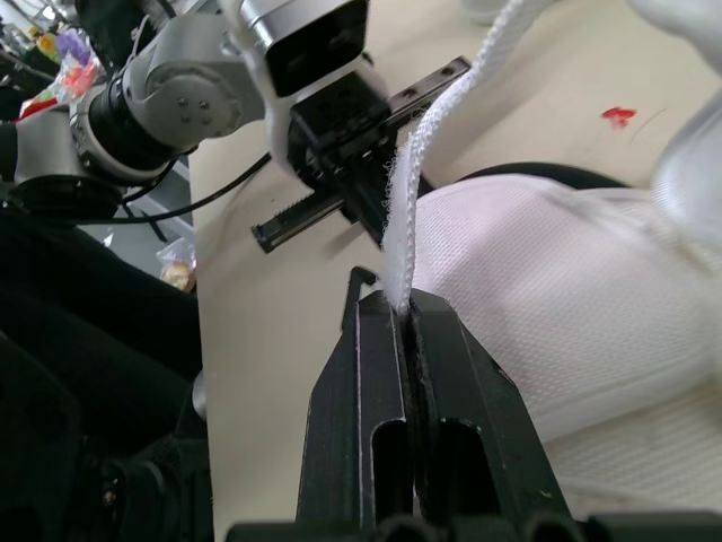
Measure the straight-line distance from the spot at x=639, y=296 to the white strap at x=420, y=137. Roughly is fine. Say it as you would aloud.
=> seventy millimetres
Depth reading at the spot at x=639, y=296? Roughly is fine. Say it as you would aloud.
=> one hundred ten millimetres
From the camera's point of view, is the spot at x=258, y=22 or the spot at x=645, y=465 farther away?
=> the spot at x=258, y=22
Need to know the nearer one: the white strap at x=420, y=137 or the spot at x=358, y=42.
=> the white strap at x=420, y=137
What's the 3D distance the spot at x=619, y=488 to the spot at x=258, y=22? Roughly is fine. Say it as you would aloud.
=> one hundred seventy-six millimetres
How far away from the viewer does the spot at x=604, y=132 sit? Roughly is fine. Say it as you would aloud.
=> one hundred ninety-eight millimetres
Depth to the spot at x=630, y=443, please. Roughly is fine. Say it as you would aloud.
=> one hundred nine millimetres
In this picture, how far from the camera is the spot at x=619, y=488? Roughly is fine. Say it as you would aloud.
=> one hundred six millimetres
